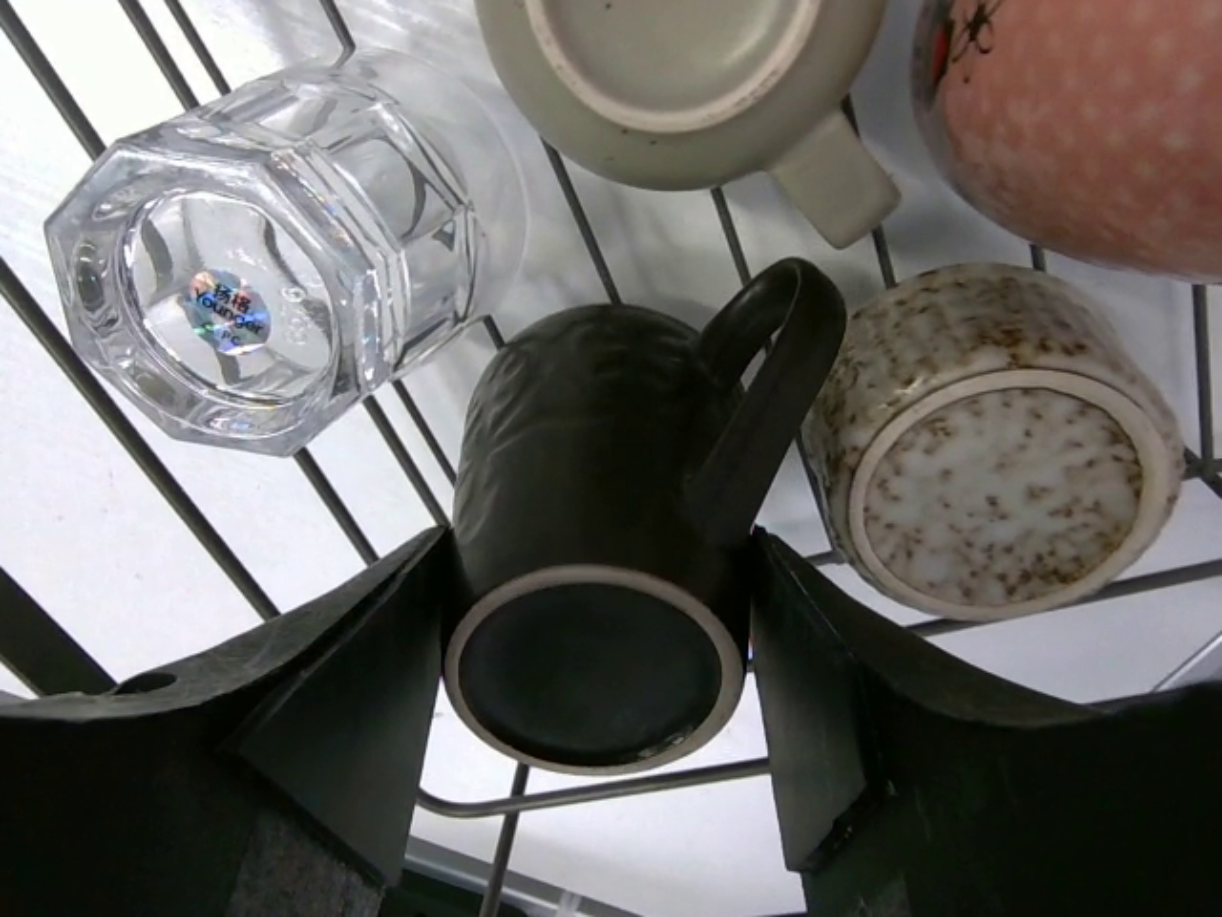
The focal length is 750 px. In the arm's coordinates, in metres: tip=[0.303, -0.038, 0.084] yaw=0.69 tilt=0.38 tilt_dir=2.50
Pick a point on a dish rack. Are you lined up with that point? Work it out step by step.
Dish rack: at (48, 660)
Spot straight below the gripper: (599, 547)
Error right in the picture ≈ -0.087 m
Error up in the picture ≈ -0.001 m
Picture right, in the arm's axes = (cos(yaw), sin(yaw)) = (cos(0.69), sin(0.69)) = (0.771, 0.637)
Picture up, in the arm's axes = (-sin(yaw), cos(yaw)) = (-0.637, 0.771)
Move = error right × picture right + error up × picture up = -0.087 × (0.771, 0.637) + (-0.001) × (-0.637, 0.771) = (-0.066, -0.056) m
Goal = tip + move = (0.303, -0.038) + (-0.066, -0.056) = (0.237, -0.094) m
Distance to move = √((-0.066)² + (-0.056)²) = 0.087 m
Lined up (within 0.02 m)? 0.087 ≥ 0.02, so no
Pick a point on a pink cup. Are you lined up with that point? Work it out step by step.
Pink cup: at (1072, 113)
Spot straight below the gripper: (599, 547)
Error right in the picture ≈ 0.063 m
Error up in the picture ≈ 0.081 m
Picture right, in the arm's axes = (cos(yaw), sin(yaw)) = (cos(0.69), sin(0.69)) = (0.771, 0.637)
Picture up, in the arm's axes = (-sin(yaw), cos(yaw)) = (-0.637, 0.771)
Move = error right × picture right + error up × picture up = 0.063 × (0.771, 0.637) + 0.081 × (-0.637, 0.771) = (-0.003, 0.103) m
Goal = tip + move = (0.303, -0.038) + (-0.003, 0.103) = (0.300, 0.065) m
Distance to move = √((-0.003)² + 0.103²) = 0.103 m
Lined up (within 0.02 m)? 0.103 ≥ 0.02, so no
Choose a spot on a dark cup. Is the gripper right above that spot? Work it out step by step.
Dark cup: at (621, 459)
Spot straight below the gripper: (599, 547)
Error right in the picture ≈ 0.007 m
Error up in the picture ≈ 0.028 m
Picture right, in the arm's axes = (cos(yaw), sin(yaw)) = (cos(0.69), sin(0.69)) = (0.771, 0.637)
Picture up, in the arm's axes = (-sin(yaw), cos(yaw)) = (-0.637, 0.771)
Move = error right × picture right + error up × picture up = 0.007 × (0.771, 0.637) + 0.028 × (-0.637, 0.771) = (-0.012, 0.026) m
Goal = tip + move = (0.303, -0.038) + (-0.012, 0.026) = (0.291, -0.012) m
Distance to move = √((-0.012)² + 0.026²) = 0.029 m
Lined up (within 0.02 m)? 0.029 ≥ 0.02, so no
